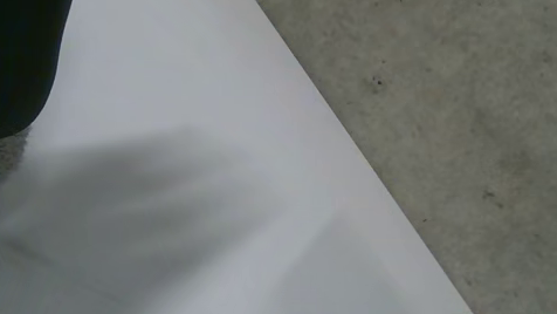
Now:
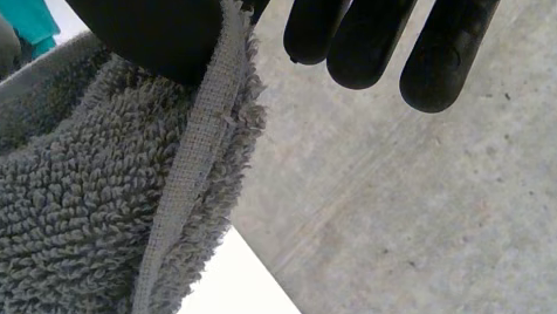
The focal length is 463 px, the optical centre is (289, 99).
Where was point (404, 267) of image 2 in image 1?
[391, 0]
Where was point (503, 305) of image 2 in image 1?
[480, 39]
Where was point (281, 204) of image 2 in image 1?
out of view
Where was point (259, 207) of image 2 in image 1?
out of view
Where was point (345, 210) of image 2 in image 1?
out of view
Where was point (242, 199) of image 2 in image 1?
out of view
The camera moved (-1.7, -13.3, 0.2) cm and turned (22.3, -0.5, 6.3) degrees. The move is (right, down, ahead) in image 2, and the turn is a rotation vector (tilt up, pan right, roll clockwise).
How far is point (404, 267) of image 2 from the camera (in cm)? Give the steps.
In image 1: (391, 0)
Lens distortion: small
With the camera's turn undone = (391, 0) rotated by (-22.3, 0.5, -6.3) degrees = (393, 171)
Shift in y = 171 - 267 = -96 px
Pixels from centre = 171 - 99 = 72 px
Depth = (focal length * move down - pixels from centre * move ahead) / shift = (463 * (-13.3) - 72 * 0.2) / (-96) = (-6157.9 - 14.4) / (-96) = -6172.3 / (-96) = 64.3 cm
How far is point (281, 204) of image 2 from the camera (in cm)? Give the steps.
In image 1: out of view, so can't triangulate
Depth ~ 73.2 cm
